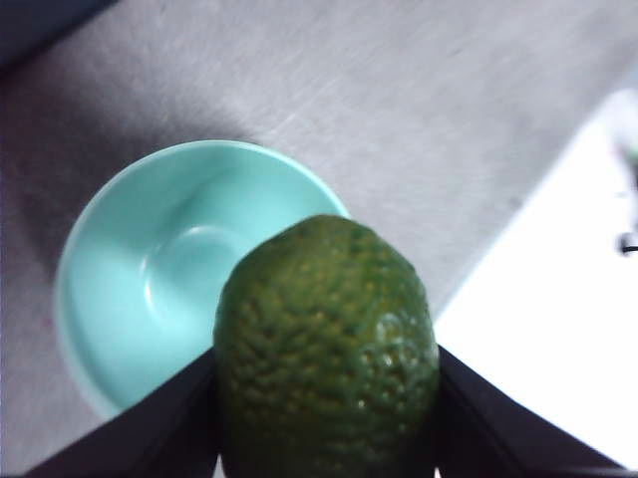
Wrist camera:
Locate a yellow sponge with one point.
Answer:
Yellow sponge not visible
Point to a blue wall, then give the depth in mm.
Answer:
Not in the image
Locate the avocado with one point.
Answer:
(x=327, y=353)
Let me check the distance from pixel (x=489, y=198) to the bowl at (x=169, y=278). No need to be exact.
Answer:
207mm
Estimate the camera's range to pixel (x=160, y=431). No need to be exact.
Answer:
78mm
